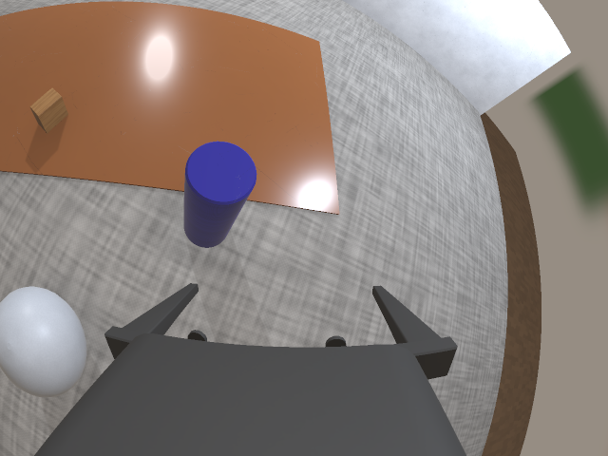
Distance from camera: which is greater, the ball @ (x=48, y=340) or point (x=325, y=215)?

point (x=325, y=215)

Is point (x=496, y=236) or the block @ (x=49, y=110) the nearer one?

block @ (x=49, y=110)

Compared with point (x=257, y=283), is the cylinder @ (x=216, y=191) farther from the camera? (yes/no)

no

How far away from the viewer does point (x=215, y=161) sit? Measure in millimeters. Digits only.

115

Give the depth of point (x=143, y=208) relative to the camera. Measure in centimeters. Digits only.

16.9

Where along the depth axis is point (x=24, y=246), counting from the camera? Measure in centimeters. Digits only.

11.3

